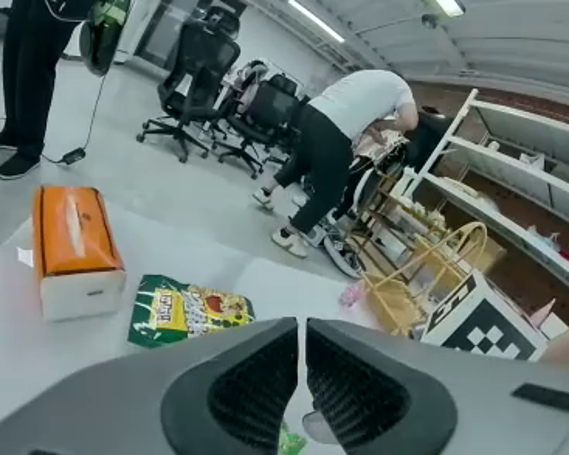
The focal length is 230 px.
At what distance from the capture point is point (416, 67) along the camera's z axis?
3135mm

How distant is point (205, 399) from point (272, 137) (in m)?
2.523

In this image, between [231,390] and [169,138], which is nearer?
[231,390]

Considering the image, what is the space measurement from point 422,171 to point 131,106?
3.063m

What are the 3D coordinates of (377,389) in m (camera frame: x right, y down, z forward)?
(0.030, 0.056, 0.069)

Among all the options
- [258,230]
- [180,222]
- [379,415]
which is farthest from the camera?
[258,230]

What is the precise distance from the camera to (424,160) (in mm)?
2170

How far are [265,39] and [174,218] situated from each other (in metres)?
4.985

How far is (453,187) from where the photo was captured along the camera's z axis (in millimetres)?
1596

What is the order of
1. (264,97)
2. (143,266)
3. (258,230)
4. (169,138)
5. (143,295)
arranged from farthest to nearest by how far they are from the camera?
(264,97) > (169,138) > (258,230) > (143,266) > (143,295)

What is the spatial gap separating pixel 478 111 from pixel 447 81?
51.91 inches

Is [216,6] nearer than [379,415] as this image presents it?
No

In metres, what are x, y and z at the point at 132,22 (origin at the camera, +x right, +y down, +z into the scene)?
(-3.132, -3.954, 3.212)

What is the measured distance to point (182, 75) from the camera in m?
1.478

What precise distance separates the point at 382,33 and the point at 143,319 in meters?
4.590

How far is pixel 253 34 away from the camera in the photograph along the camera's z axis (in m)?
4.071

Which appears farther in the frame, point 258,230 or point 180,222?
point 258,230

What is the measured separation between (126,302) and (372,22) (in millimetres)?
4520

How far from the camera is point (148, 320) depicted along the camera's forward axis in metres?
0.251

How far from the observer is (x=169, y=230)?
0.417 metres

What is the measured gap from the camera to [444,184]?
5.475 ft

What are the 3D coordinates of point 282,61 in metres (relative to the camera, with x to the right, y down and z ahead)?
(-0.081, -3.665, 4.437)

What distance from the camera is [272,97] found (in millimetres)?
2436
